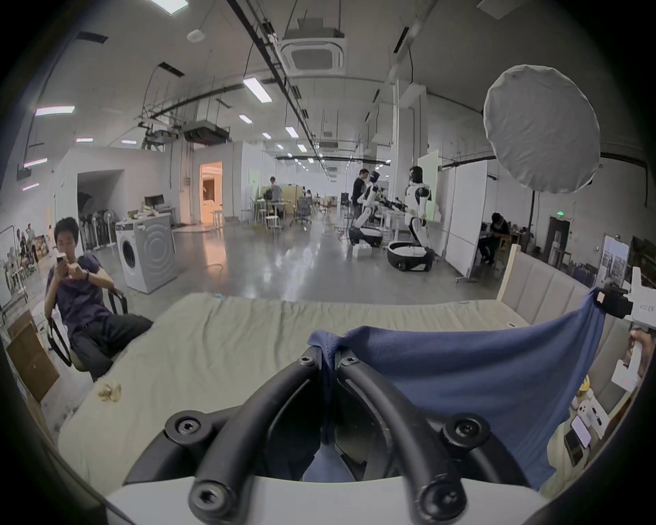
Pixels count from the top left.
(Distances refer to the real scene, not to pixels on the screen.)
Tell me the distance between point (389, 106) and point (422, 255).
552.3 centimeters

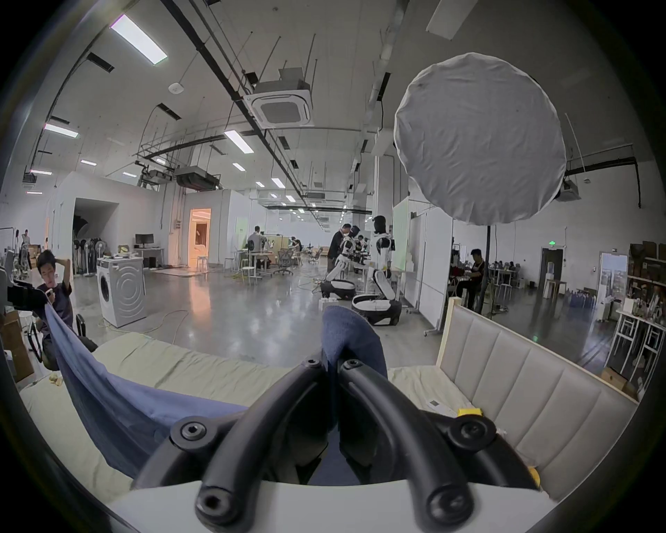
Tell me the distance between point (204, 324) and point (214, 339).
50.9 centimeters

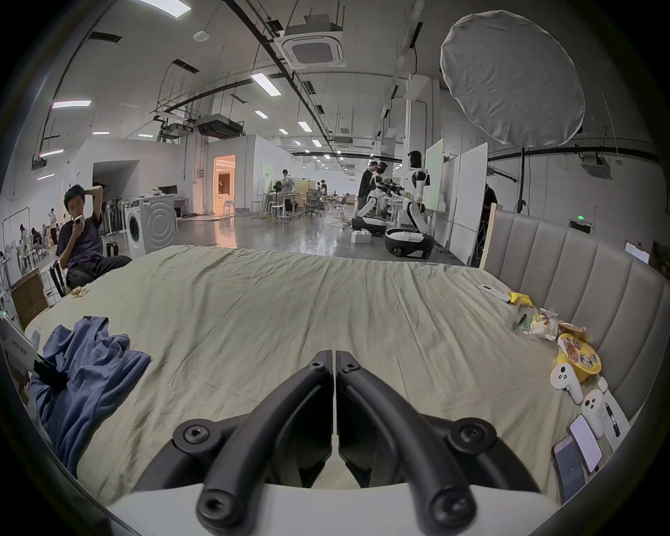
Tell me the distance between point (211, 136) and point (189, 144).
88.1 centimeters

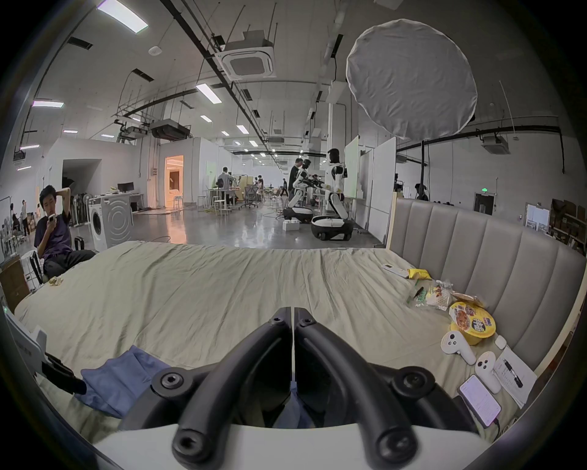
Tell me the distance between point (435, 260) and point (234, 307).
84.2 centimeters

